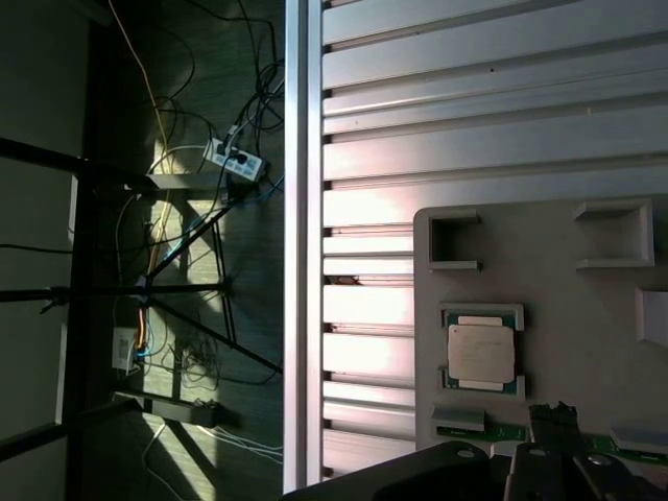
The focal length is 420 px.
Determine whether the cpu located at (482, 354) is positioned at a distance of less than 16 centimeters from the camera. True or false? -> false
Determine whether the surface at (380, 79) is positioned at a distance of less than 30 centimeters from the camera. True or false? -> false
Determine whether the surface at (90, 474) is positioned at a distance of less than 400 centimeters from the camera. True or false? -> true
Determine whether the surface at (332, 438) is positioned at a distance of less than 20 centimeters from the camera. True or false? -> false
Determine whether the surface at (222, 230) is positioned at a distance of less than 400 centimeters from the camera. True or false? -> true
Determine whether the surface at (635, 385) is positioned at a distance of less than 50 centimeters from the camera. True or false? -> true
